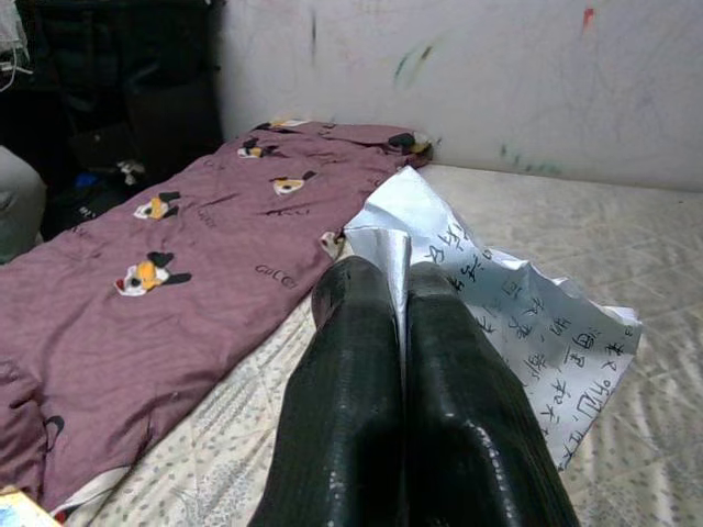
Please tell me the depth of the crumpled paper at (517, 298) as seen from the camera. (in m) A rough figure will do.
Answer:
0.11 m
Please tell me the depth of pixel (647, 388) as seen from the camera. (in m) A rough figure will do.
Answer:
0.58 m
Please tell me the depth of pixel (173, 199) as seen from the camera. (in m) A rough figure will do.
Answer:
1.11 m
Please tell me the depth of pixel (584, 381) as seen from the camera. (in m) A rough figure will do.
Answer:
0.11 m
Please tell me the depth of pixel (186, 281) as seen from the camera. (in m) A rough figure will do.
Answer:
0.81 m
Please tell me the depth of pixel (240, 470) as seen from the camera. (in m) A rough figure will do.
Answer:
0.50 m
